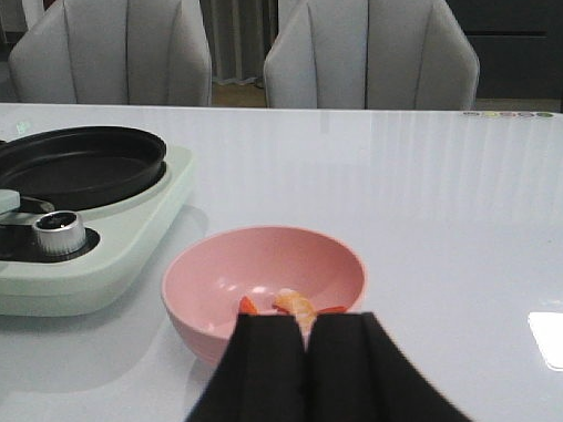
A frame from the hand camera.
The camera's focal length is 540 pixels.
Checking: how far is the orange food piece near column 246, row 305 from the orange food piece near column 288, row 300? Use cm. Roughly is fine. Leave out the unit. 3
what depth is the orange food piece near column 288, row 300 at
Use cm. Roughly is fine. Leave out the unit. 38
